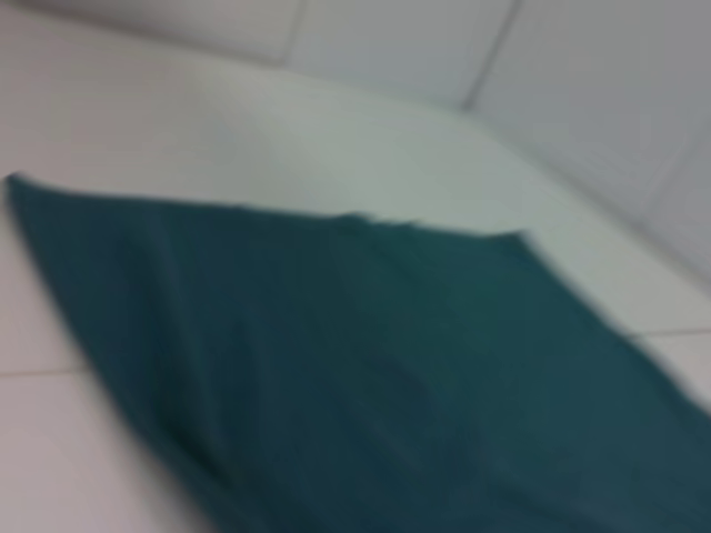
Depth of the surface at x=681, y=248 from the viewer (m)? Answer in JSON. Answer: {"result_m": 0.922}
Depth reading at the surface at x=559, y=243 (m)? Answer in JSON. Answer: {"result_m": 0.826}
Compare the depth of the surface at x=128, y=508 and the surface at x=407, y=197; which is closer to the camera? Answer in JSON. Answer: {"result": "surface at x=128, y=508"}
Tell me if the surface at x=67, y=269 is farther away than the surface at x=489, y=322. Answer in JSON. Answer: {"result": false}
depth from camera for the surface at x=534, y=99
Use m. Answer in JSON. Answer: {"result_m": 1.109}
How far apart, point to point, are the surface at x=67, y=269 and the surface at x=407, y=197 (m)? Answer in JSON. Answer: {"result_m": 0.419}
